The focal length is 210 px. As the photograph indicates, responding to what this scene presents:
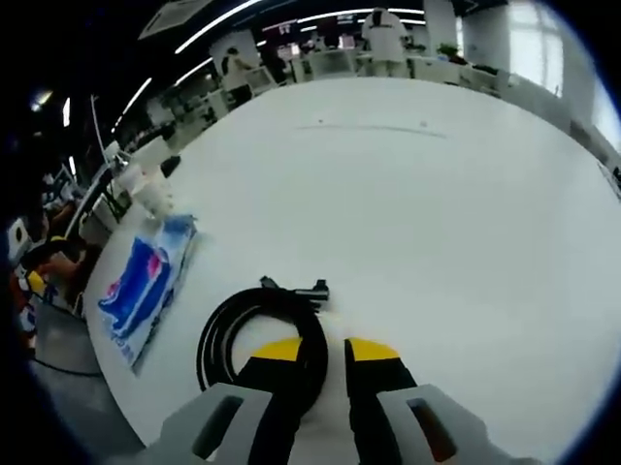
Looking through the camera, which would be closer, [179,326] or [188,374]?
[188,374]

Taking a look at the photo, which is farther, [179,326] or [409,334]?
[179,326]

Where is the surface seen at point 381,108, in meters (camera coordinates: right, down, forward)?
(0.140, -0.300, 0.373)

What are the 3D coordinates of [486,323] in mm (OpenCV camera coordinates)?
(130, 63, 110)

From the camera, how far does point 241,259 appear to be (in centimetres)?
19.7

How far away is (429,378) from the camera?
102 mm

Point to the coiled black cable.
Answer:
(254, 334)

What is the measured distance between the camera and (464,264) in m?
0.143

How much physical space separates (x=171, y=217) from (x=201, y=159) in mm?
257

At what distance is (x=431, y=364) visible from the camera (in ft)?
0.353

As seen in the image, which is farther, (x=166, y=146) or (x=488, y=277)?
(x=166, y=146)

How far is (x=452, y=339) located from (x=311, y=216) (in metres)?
0.172

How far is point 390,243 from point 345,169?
12.4 centimetres

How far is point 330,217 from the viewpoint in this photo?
205 millimetres

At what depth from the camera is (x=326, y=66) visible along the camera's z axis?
1649 mm

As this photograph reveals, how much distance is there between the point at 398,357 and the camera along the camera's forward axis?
77mm

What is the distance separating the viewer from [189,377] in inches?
5.09

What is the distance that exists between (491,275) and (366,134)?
27.7 centimetres
